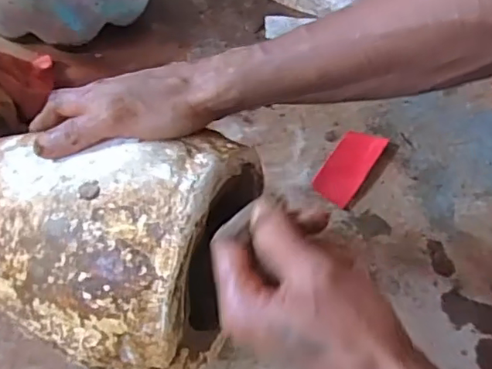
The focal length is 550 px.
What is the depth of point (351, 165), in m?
0.59
